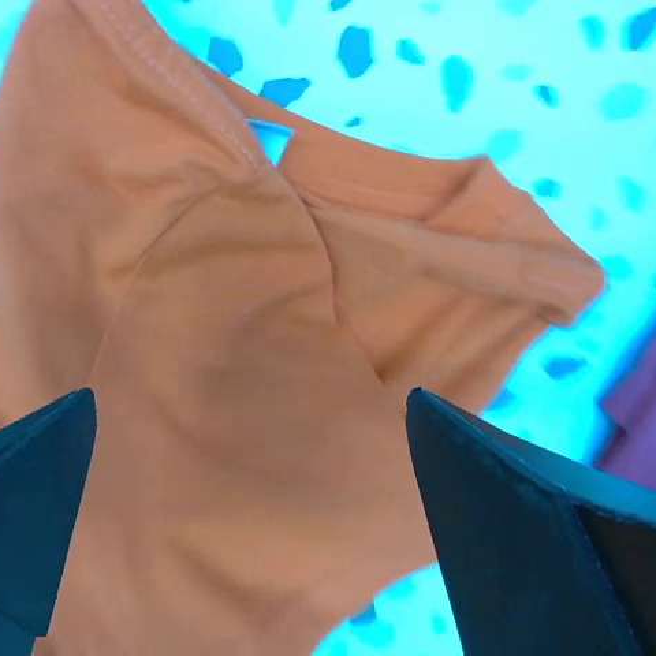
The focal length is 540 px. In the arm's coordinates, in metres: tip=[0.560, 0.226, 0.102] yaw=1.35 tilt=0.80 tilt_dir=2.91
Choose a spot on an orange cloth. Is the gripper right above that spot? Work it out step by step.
Orange cloth: at (250, 310)
Going straight down, the gripper lands at: (249, 367)
Offset right in the picture: about 0.000 m
Offset up in the picture: about 0.024 m
Picture right, in the arm's axes = (cos(yaw), sin(yaw)) = (cos(1.35), sin(1.35)) = (0.219, 0.976)
Picture up, in the arm's axes = (-sin(yaw), cos(yaw)) = (-0.976, 0.219)
Move = offset right * picture right + offset up * picture up = 0.000 * (0.219, 0.976) + 0.024 * (-0.976, 0.219) = (-0.023, 0.005) m
New position = tip + move = (0.560, 0.226) + (-0.023, 0.005) = (0.537, 0.231) m
Distance to move = sqrt((-0.023)^2 + 0.005^2) = 0.024 m
Lined up (within 0.02 m)? 0.024 >= 0.02, so no
